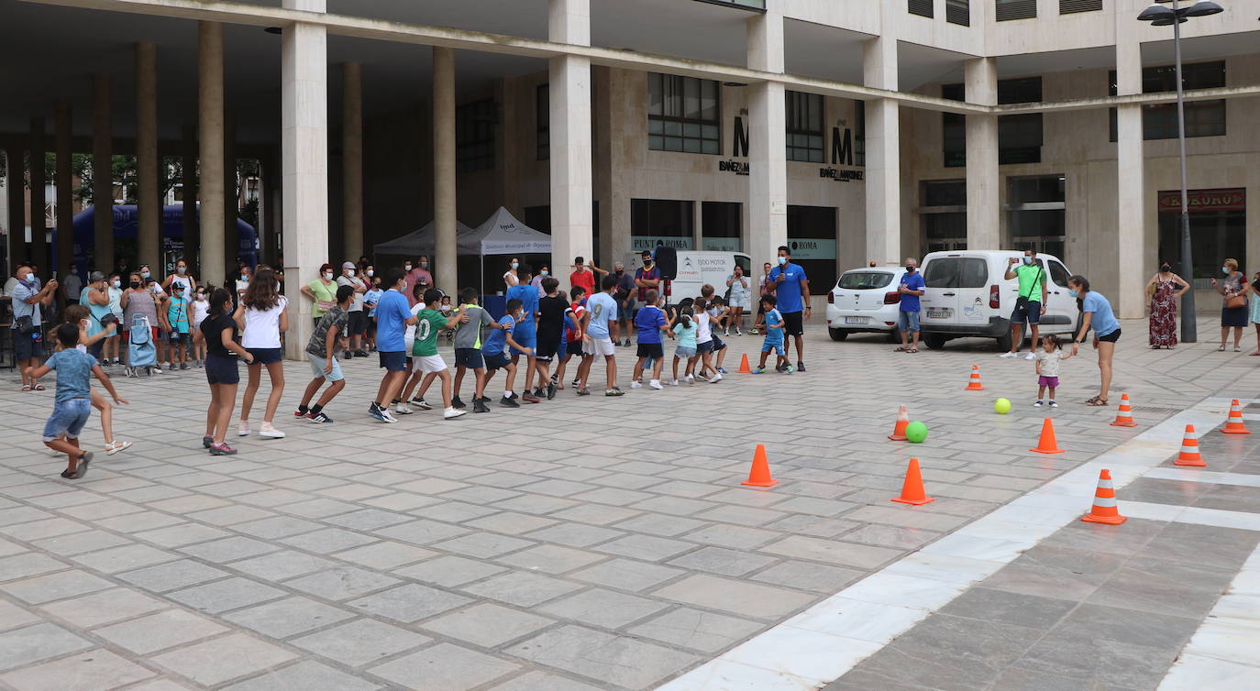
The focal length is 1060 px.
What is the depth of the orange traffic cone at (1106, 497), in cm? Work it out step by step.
Edges: (1105, 468), (1104, 524)
Real size ~ 34.2 cm
Apparent size = sqrt((1105 - 1104)**2 + (524 - 468)**2) = 56 px
Distance = focal length * real size / apparent size = 1060 * 34.2 / 56 = 647.4 cm
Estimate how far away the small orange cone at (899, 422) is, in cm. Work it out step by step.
Edges: (905, 405), (893, 440)
Real size ~ 33.7 cm
Apparent size = sqrt((905 - 893)**2 + (440 - 405)**2) = 37 px
Distance = focal length * real size / apparent size = 1060 * 33.7 / 37 = 965.5 cm
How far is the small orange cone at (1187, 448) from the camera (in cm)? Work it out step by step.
Edges: (1189, 423), (1189, 466)
Real size ~ 34.0 cm
Apparent size = 466 - 423 = 43 px
Distance = focal length * real size / apparent size = 1060 * 34.0 / 43 = 838.1 cm
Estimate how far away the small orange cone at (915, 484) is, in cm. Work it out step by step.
Edges: (912, 457), (912, 505)
Real size ~ 32.2 cm
Apparent size = 505 - 457 = 48 px
Distance = focal length * real size / apparent size = 1060 * 32.2 / 48 = 711.1 cm
